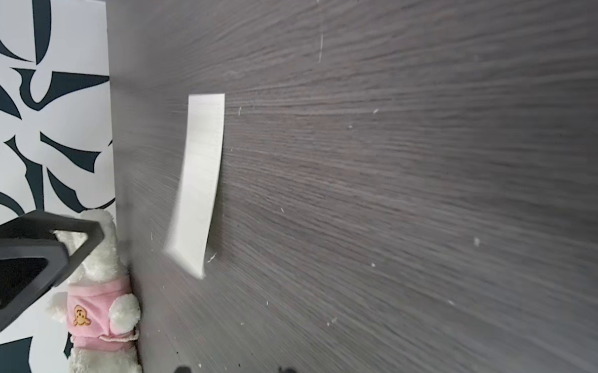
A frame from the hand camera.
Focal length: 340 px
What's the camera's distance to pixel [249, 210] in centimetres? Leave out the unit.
24
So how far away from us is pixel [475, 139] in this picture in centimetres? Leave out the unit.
12
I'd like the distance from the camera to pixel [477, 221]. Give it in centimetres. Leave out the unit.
12
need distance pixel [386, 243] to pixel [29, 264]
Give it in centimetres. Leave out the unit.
25
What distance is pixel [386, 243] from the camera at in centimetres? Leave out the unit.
15
